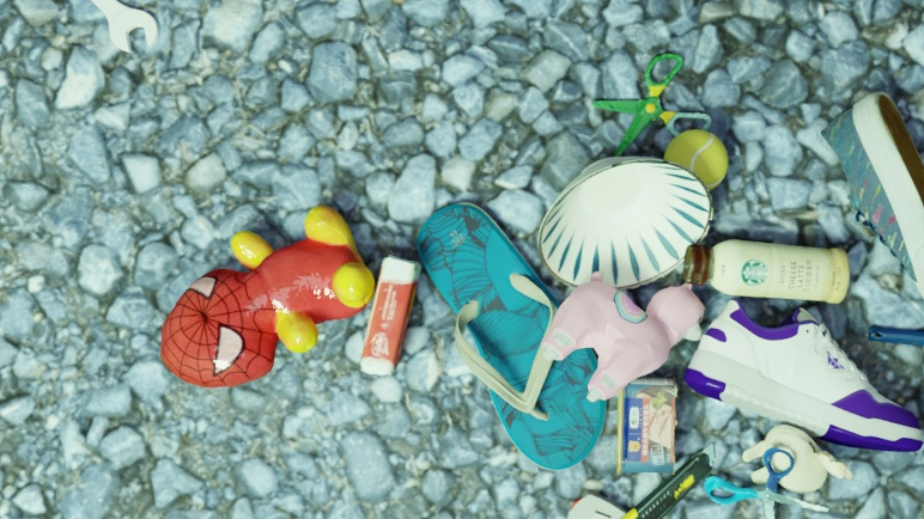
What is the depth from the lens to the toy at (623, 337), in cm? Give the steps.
Opposite edges: (586, 396), (704, 307)
Physical size parallel to the image plane ≈ 14.5 cm
Apparent size = √((704 - 586)² + (396 - 307)²) = 148 px
Focal length ≈ 1100 px
Distance = focal length · physical size / apparent size = 1100 · 14.5 / 148 = 107.8 cm
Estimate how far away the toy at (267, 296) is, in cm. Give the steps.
Opposite edges: (160, 355), (355, 246)
Physical size parallel to the image plane ≈ 22.0 cm
Apparent size = √((355 - 160)² + (355 - 246)²) = 223 px
Distance = focal length · physical size / apparent size = 1100 · 22.0 / 223 = 108.5 cm
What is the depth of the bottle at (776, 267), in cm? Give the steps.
Opposite edges: (684, 264), (850, 279)
Physical size parallel to the image plane ≈ 16.8 cm
Apparent size = √((850 - 684)² + (279 - 264)²) = 167 px
Distance = focal length · physical size / apparent size = 1100 · 16.8 / 167 = 110.7 cm
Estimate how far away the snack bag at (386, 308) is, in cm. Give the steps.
Opposite edges: (403, 259), (376, 376)
Physical size parallel to the image plane ≈ 12.0 cm
Apparent size = √((403 - 376)² + (376 - 259)²) = 120 px
Distance = focal length · physical size / apparent size = 1100 · 12.0 / 120 = 110.0 cm
